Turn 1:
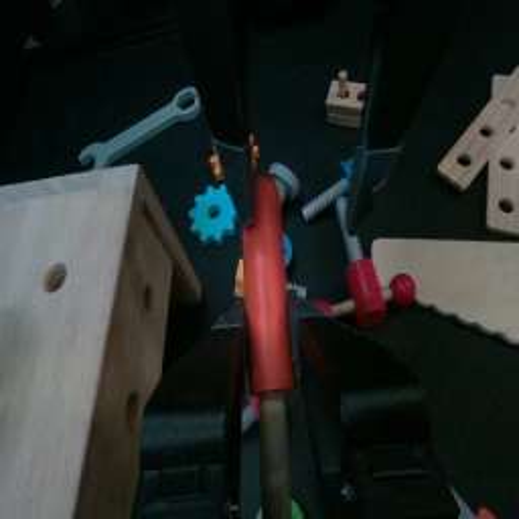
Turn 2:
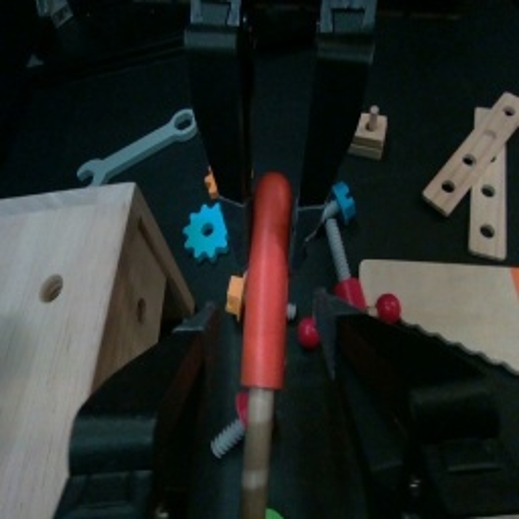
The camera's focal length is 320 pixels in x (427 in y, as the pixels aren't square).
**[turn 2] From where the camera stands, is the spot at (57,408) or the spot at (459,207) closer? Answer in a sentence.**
Pretty sure it's the spot at (57,408).

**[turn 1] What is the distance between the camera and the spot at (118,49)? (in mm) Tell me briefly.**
Roughly 410 millimeters from the viewpoint.

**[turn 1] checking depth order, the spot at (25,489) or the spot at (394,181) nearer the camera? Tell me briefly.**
The spot at (25,489), it seems.

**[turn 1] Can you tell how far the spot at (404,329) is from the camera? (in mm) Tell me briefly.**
Depth: 220 millimeters.

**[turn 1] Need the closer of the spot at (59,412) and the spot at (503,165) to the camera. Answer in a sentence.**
Pretty sure it's the spot at (59,412).

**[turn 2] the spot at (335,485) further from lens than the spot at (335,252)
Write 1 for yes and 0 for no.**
0

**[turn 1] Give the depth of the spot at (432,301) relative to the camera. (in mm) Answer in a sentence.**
That's 220 millimeters.

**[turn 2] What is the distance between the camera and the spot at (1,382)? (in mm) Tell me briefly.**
135 millimeters.

